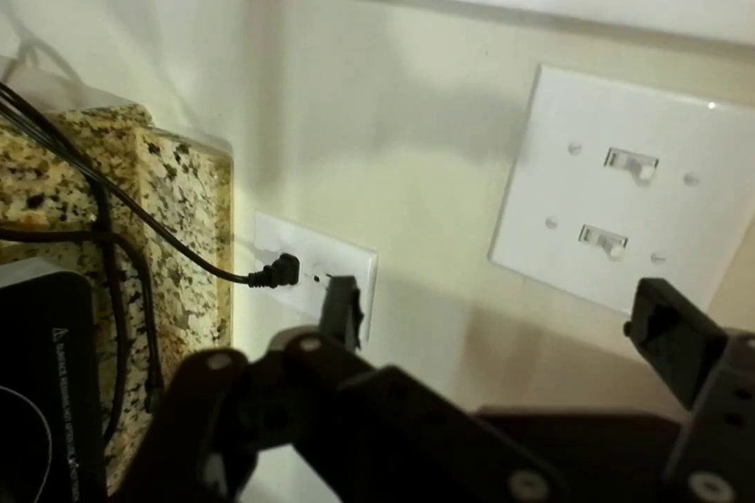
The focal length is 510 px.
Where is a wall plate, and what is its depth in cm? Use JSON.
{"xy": [679, 207], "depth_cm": 26.8}
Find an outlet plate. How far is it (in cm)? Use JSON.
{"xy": [331, 257], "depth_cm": 41.0}
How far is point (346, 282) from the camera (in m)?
0.148
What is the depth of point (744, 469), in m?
0.072
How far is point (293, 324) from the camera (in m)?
0.464
